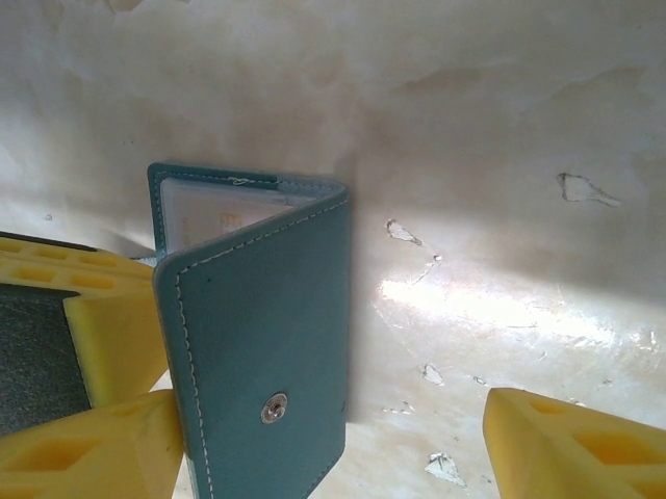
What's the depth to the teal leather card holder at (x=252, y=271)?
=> 9.2 cm.
